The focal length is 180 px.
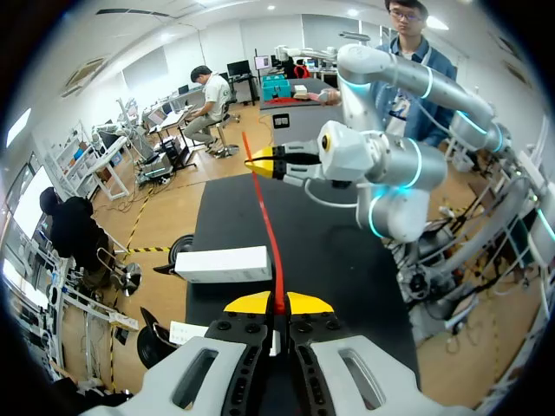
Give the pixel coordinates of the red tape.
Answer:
(270, 235)

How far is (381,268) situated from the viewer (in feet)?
1.70

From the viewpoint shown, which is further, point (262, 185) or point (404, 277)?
point (404, 277)

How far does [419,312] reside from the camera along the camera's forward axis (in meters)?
0.91

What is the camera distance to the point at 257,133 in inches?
112.56

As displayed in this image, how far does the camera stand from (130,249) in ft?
5.12

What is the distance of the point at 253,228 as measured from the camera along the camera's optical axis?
0.66 m

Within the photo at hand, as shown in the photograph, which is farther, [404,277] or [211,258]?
[404,277]

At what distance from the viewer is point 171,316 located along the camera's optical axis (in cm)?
114.3

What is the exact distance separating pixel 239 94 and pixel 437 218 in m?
4.86

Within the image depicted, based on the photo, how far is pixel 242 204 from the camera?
0.74 metres

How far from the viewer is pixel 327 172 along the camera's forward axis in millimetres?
262

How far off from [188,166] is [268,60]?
323.9 cm

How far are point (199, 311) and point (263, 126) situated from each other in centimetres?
315.9

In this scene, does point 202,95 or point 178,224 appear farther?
point 202,95

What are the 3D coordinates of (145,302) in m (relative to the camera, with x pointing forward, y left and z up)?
(1.206, 1.263, -0.814)

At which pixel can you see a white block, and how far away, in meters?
(224, 264), 0.461 meters

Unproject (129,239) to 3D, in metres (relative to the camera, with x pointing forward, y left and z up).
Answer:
(1.649, 1.843, -0.308)

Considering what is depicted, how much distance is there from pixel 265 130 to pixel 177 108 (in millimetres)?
2999
